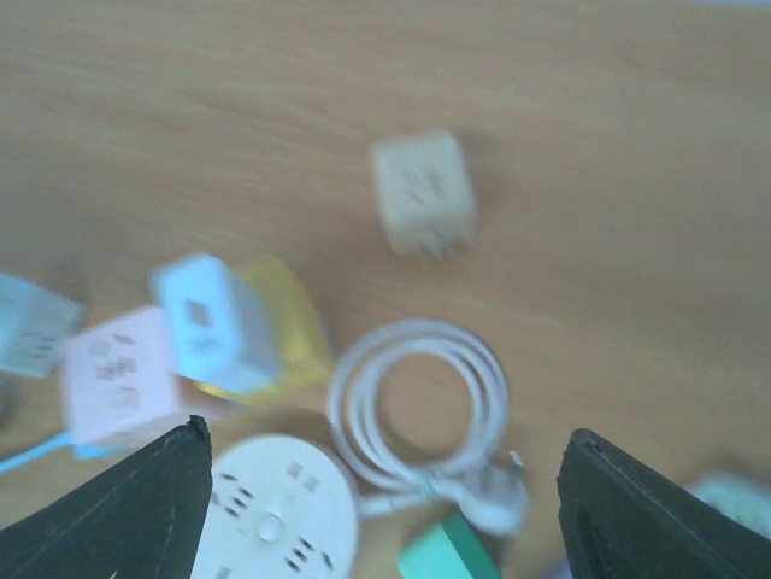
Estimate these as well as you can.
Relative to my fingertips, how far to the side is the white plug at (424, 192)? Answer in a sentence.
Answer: The sideways correction needed to align the end effector with the white plug at (424, 192) is 0.023 m to the right.
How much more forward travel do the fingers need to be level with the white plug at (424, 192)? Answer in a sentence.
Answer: Along the gripper's pointing direction, the white plug at (424, 192) lies ahead of the fingertips by 0.214 m.
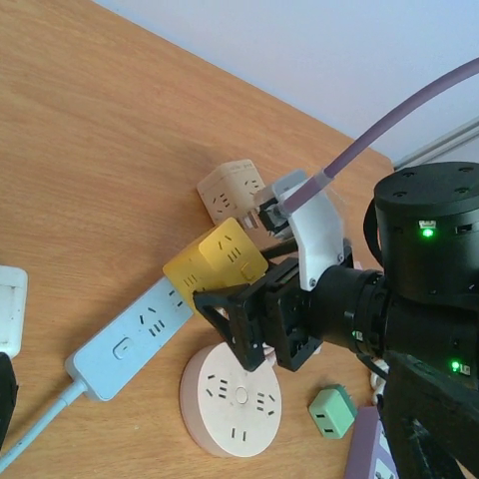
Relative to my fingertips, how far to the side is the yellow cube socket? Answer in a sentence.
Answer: The sideways correction needed to align the end effector with the yellow cube socket is 0.022 m to the right.
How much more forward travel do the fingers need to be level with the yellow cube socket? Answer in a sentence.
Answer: Along the gripper's pointing direction, the yellow cube socket lies ahead of the fingertips by 0.219 m.
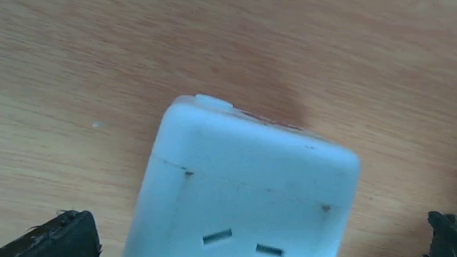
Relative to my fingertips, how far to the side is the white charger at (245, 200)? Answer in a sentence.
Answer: The sideways correction needed to align the end effector with the white charger at (245, 200) is 0.004 m to the left.
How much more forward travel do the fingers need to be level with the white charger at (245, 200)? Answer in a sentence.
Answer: Along the gripper's pointing direction, the white charger at (245, 200) lies ahead of the fingertips by 0.006 m.
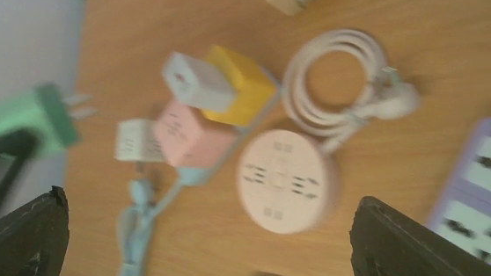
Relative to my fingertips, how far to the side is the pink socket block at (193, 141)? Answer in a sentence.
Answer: The sideways correction needed to align the end effector with the pink socket block at (193, 141) is 0.017 m to the left.
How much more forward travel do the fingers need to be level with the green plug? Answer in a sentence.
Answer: Along the gripper's pointing direction, the green plug lies ahead of the fingertips by 0.110 m.
